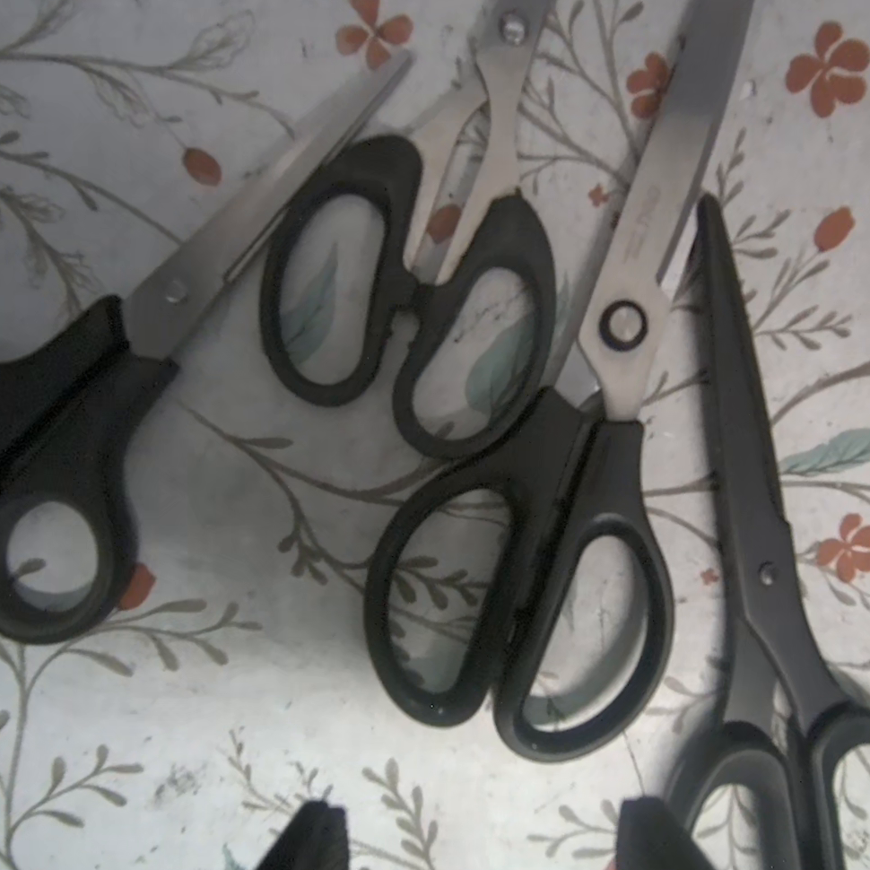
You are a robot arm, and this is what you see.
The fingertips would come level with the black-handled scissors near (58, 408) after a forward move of 0.052 metres.
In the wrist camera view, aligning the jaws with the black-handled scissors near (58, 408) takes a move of 0.083 metres left and 0.047 metres up.
